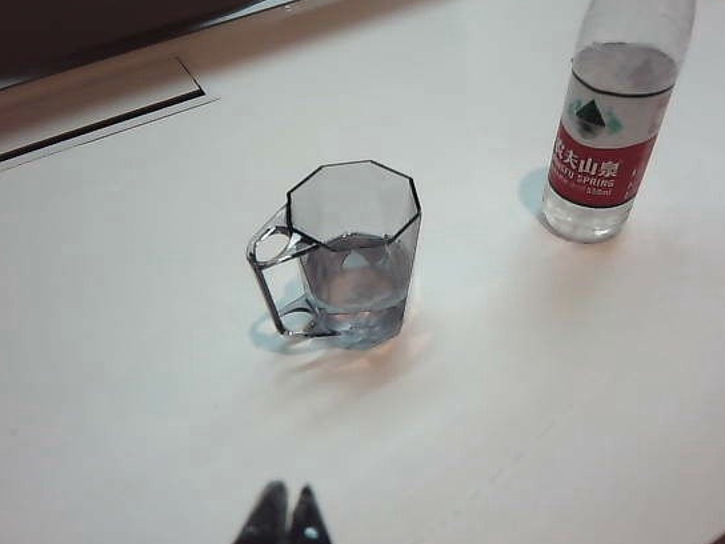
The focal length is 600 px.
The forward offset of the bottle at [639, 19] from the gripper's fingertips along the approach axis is 12.0in.
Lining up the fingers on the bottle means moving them 6.7in right and 1.4in up.
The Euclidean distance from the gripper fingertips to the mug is 12.5in.
